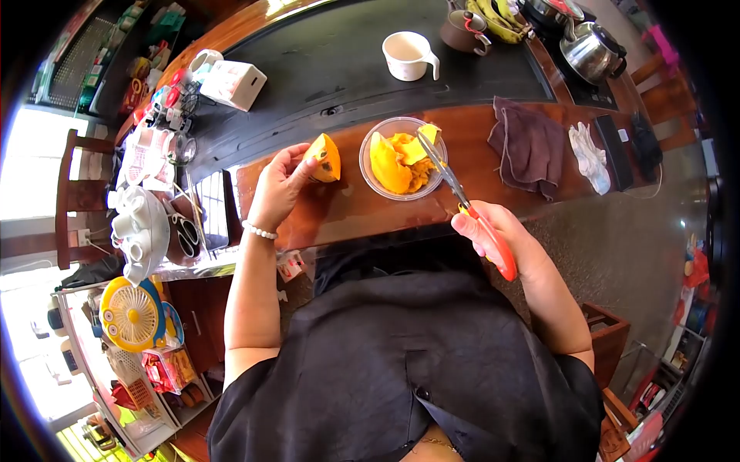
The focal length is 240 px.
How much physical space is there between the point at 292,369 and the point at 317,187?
318mm

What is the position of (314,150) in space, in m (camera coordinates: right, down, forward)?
(-0.069, -0.126, 0.328)

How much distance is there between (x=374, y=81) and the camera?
370mm

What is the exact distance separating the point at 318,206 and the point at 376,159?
17.1 cm

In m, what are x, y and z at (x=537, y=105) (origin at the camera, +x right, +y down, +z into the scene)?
(0.321, -0.239, 0.294)

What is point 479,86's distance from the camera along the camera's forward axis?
0.33 m

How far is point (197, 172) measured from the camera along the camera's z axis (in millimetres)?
451

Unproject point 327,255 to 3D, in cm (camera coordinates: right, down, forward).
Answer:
(-7.9, 4.7, 54.7)

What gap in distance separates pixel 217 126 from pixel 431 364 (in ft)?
2.00

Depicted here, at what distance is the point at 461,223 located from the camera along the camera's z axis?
23.5cm

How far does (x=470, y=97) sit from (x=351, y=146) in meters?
0.23

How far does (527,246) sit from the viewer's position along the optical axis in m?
0.21

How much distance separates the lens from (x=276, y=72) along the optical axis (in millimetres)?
402

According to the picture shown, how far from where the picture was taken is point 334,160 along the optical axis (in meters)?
0.35

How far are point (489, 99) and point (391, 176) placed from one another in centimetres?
24.1

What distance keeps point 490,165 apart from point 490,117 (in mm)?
85

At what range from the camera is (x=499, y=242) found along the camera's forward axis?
21.3 cm

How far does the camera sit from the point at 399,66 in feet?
0.99
